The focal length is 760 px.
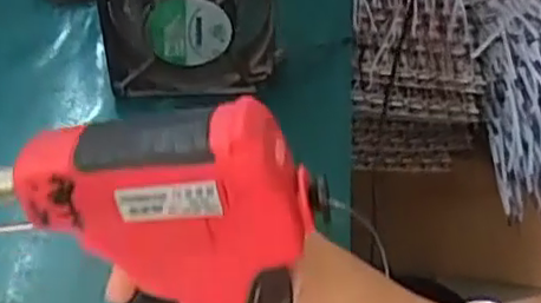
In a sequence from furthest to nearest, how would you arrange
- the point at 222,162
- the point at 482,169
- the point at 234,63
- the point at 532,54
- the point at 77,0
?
the point at 482,169, the point at 532,54, the point at 77,0, the point at 234,63, the point at 222,162

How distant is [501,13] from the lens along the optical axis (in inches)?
40.84

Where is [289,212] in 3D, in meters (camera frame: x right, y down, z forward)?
(0.006, 0.019, 0.233)

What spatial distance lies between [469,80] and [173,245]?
82.9 centimetres

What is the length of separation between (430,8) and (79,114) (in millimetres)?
661

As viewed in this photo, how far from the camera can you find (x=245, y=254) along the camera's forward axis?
0.782ft

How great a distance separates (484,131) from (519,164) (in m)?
0.101

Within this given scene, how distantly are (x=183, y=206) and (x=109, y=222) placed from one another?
26 mm

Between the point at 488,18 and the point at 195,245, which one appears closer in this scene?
the point at 195,245

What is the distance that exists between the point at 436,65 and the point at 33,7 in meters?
0.580

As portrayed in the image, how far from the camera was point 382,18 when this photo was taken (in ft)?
3.422

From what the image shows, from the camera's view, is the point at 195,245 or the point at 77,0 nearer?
the point at 195,245

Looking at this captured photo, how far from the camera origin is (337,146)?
2.049 feet

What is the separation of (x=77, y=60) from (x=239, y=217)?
38.7 cm

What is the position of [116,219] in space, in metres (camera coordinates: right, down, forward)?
(-0.048, 0.022, 0.236)

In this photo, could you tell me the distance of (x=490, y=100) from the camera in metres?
1.040

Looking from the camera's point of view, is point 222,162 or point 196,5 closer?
point 222,162

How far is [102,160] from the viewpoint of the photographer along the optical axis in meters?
0.228

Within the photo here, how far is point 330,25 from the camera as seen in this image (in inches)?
28.08

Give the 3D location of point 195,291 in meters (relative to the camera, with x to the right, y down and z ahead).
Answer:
(-0.025, 0.046, 0.250)

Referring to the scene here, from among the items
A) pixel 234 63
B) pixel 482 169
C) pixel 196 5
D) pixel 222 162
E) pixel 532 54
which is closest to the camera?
pixel 222 162

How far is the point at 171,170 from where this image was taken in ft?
0.737

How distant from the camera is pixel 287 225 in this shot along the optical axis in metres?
0.234
